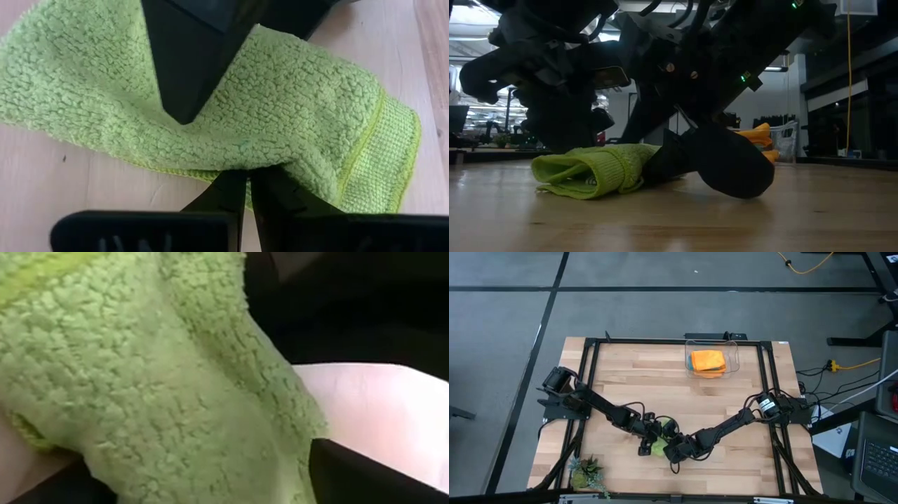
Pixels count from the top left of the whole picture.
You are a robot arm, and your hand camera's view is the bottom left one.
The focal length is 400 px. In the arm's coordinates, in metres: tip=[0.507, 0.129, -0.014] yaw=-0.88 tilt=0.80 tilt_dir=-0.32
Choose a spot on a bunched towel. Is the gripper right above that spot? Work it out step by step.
Bunched towel: at (147, 358)
Where the gripper would land: (213, 464)
Gap right in the picture ≈ -0.030 m
Gap up in the picture ≈ 0.026 m
Picture right, in the arm's axes = (cos(yaw), sin(yaw)) = (cos(-0.88), sin(-0.88)) = (0.637, -0.771)
Picture up, in the arm's axes = (-sin(yaw), cos(yaw)) = (0.771, 0.637)
Move = gap right × picture right + gap up × picture up = -0.030 × (0.637, -0.771) + 0.026 × (0.771, 0.637) = (0.001, 0.040) m
Goal = tip + move = (0.507, 0.129) + (0.001, 0.040) = (0.508, 0.169) m
Distance to move = √(0.001² + 0.040²) = 0.040 m
Lined up (within 0.02 m)? 0.040 ≥ 0.02, so no
